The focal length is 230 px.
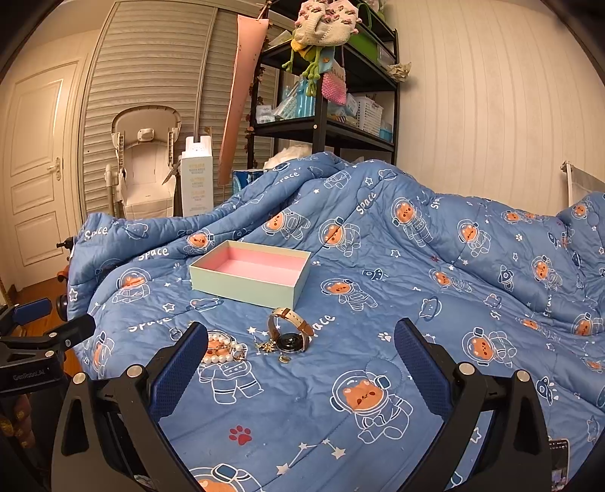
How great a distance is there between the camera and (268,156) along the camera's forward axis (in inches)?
80.02

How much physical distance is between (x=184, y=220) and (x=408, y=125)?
144.1 centimetres

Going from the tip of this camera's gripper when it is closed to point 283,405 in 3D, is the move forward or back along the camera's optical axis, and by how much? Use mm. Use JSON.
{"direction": "forward", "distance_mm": 78}

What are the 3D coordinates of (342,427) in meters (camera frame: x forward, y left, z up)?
(0.184, -0.040, -0.173)

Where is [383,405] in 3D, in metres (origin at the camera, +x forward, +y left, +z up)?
(0.211, -0.092, -0.169)

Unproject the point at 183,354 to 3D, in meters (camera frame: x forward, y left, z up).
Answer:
(0.080, 0.048, -0.040)

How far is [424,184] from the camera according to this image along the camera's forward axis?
1287 mm

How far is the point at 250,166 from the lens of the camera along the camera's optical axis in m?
1.169

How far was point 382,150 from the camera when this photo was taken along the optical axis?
134.6 cm

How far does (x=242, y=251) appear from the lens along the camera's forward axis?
522 mm

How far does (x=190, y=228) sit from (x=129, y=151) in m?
1.119

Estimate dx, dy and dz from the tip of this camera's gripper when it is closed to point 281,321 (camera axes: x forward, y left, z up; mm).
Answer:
(217, 34, -65)

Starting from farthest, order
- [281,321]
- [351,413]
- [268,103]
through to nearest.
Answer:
[268,103]
[281,321]
[351,413]

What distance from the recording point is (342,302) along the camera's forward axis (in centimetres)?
40.0

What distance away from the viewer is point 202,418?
0.560ft

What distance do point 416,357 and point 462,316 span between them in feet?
1.174

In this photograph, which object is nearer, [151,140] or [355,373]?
[355,373]

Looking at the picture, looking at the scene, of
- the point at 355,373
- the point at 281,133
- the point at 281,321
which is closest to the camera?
the point at 355,373

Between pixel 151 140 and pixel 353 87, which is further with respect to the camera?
pixel 353 87

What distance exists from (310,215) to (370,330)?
0.318 m

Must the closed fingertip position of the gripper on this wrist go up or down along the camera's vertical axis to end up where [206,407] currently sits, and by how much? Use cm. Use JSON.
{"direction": "down", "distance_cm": 11.9}

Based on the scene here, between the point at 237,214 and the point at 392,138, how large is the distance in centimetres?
125.3

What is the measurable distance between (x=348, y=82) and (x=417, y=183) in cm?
116.1

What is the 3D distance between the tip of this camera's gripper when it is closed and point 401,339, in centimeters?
5.5

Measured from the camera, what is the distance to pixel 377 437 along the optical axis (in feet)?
0.556

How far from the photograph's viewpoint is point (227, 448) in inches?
5.73

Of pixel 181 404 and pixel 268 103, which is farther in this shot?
pixel 268 103
